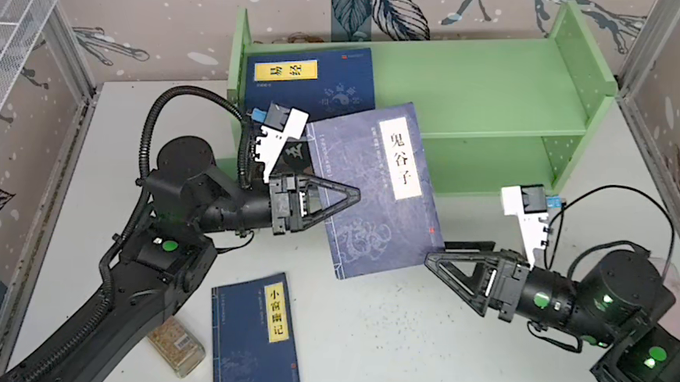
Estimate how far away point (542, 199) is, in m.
0.62
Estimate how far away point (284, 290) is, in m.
0.91
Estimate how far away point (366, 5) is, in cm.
114.0
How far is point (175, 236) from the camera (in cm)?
60.3
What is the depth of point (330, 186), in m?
0.65
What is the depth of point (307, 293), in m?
0.91
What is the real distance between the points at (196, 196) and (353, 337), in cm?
42.6
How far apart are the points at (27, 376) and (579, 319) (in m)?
0.52
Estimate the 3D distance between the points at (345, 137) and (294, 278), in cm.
37.2
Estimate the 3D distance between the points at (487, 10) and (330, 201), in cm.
67.0
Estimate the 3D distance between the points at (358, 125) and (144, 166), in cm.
23.9
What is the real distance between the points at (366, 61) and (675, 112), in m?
0.69
